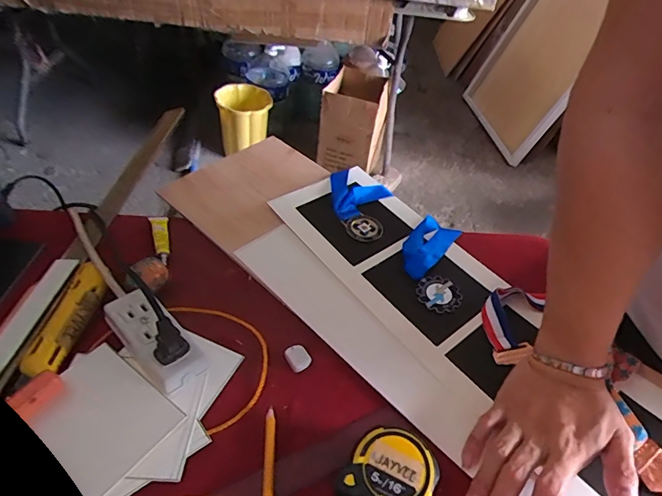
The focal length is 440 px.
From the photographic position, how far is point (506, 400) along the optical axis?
1.232ft

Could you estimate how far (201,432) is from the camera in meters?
0.38

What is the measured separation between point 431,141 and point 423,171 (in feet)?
0.92

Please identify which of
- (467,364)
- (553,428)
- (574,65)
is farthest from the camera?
(574,65)

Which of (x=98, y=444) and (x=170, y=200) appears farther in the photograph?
(x=170, y=200)

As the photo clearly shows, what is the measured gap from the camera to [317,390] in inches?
16.07

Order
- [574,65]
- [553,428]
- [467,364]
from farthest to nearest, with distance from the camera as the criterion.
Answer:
[574,65] > [467,364] > [553,428]

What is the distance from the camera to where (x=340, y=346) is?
17.54 inches

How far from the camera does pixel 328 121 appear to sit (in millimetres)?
1634

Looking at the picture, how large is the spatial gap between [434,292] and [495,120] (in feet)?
6.44

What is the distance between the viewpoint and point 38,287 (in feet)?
1.54

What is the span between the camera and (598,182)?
0.844 feet

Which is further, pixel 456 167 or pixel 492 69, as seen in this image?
pixel 492 69

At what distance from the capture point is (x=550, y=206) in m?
1.76

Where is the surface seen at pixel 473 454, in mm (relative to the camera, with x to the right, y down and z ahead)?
(118, 171, 358)

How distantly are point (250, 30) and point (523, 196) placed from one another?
4.143 feet

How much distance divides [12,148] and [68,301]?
1.74m

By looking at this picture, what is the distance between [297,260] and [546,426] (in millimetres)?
299

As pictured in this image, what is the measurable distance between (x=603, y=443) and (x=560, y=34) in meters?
2.18

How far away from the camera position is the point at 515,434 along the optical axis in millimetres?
347

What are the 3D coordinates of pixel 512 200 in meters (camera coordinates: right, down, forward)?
(0.777, -0.202, 1.836)

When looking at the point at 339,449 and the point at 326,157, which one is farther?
the point at 326,157

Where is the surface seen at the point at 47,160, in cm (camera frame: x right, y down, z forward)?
(-106.9, -33.4, 173.9)
